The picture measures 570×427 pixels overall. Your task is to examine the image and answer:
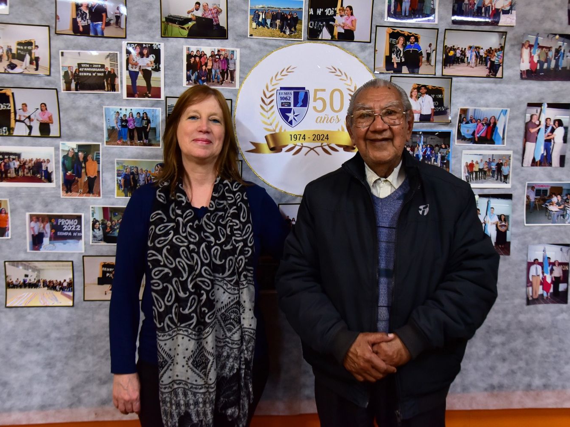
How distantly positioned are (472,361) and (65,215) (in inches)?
74.4

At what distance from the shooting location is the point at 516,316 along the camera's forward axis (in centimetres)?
175

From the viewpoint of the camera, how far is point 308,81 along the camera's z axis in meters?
1.63

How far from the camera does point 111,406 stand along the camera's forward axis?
1675 millimetres

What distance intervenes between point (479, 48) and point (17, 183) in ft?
6.63

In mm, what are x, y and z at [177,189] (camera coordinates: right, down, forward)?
(-355, -81, 1286)

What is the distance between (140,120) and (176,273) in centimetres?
73

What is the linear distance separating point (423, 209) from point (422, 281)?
21 cm

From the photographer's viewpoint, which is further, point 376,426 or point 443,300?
point 376,426

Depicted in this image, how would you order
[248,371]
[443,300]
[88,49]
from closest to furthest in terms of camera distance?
[443,300] < [248,371] < [88,49]

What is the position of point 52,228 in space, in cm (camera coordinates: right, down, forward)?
(-96, 6, 161)

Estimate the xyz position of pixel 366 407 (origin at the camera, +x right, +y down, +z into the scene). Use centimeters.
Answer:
(25, 59, 118)

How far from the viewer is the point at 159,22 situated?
157 centimetres

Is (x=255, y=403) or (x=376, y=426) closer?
(x=255, y=403)

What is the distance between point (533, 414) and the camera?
1.79 metres

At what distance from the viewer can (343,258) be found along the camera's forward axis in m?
1.14

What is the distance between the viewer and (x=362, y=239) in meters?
1.13

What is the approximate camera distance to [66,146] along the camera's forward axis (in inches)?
62.8

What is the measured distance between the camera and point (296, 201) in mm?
1671

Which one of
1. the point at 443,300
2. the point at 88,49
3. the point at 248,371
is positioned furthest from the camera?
the point at 88,49

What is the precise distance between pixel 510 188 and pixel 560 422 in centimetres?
114

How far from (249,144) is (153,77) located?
463 millimetres
